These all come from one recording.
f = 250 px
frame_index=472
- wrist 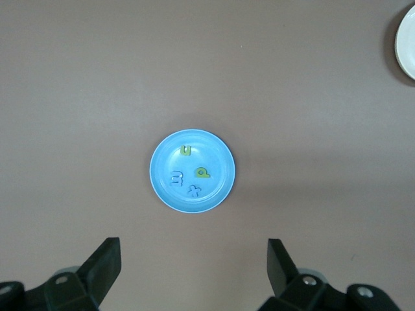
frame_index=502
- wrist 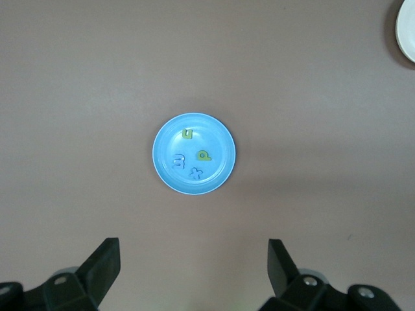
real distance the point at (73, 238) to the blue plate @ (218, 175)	41.5 centimeters
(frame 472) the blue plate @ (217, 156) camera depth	60.7 centimeters
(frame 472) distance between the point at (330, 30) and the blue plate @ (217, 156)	40.2 centimeters
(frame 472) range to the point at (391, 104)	61.0 centimeters
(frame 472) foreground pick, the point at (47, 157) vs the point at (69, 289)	the point at (69, 289)
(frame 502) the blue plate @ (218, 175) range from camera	62.7 centimeters
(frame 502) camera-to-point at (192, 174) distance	63.2 centimeters
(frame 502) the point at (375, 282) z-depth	68.8 centimeters
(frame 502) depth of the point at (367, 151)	63.8 centimeters
